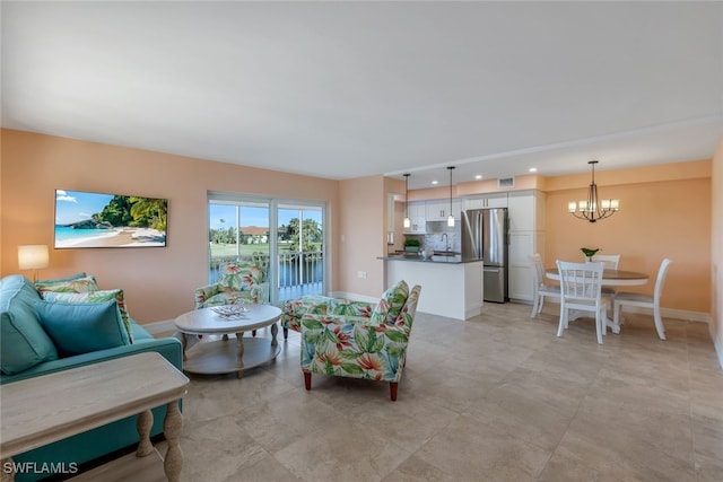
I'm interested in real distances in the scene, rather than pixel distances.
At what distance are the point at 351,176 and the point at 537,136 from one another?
3.42 meters

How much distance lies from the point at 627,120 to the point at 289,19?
3.43m

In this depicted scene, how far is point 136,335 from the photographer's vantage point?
8.77ft

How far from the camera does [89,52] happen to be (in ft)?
6.59

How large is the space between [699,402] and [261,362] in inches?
149

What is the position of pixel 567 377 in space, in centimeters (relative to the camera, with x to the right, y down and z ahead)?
(197, 131, 299)

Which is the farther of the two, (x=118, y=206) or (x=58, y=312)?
(x=118, y=206)

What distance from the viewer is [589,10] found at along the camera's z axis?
166 cm

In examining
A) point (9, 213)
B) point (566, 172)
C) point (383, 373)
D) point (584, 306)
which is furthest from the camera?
point (566, 172)

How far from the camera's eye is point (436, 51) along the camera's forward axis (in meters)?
2.03

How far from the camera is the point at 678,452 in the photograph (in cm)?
196

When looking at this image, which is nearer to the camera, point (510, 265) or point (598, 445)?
point (598, 445)

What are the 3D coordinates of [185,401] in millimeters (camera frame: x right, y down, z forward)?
(-1445, 1319, 2572)

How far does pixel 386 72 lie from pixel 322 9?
75 centimetres

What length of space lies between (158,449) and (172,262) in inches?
118

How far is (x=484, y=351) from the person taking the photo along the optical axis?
365cm

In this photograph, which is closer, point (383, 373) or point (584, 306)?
point (383, 373)

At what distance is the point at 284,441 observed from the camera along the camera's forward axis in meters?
2.07

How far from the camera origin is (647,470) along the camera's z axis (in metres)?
1.82

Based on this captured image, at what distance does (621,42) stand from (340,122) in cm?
226

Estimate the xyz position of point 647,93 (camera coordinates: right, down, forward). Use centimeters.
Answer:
(237, -122, 259)

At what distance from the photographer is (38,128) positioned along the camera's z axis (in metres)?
3.35

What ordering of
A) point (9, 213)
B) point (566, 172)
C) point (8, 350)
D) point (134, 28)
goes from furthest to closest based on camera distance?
point (566, 172)
point (9, 213)
point (134, 28)
point (8, 350)
